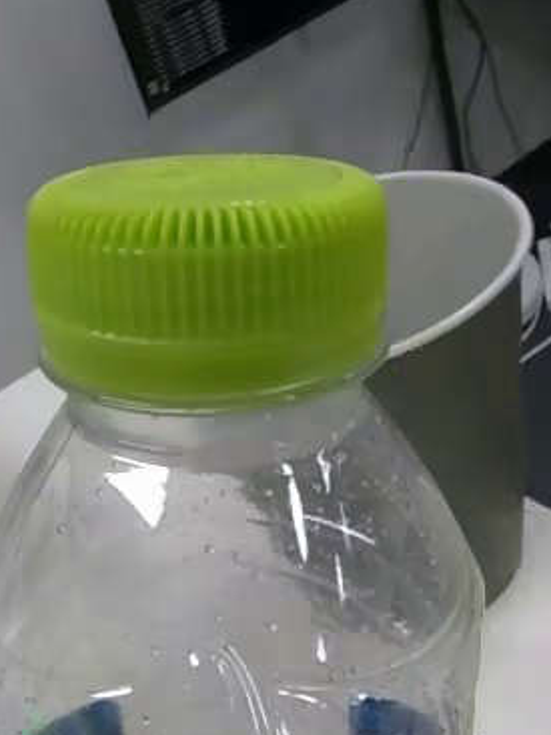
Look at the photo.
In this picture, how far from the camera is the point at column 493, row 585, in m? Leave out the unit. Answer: 0.487
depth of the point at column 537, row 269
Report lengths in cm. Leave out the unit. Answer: 209.8
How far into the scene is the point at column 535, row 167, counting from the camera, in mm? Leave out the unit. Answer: 2640
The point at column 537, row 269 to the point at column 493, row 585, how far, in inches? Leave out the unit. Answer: 68.5
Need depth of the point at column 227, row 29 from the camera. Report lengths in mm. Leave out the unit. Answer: 1604
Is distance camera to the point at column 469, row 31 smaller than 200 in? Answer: Yes.
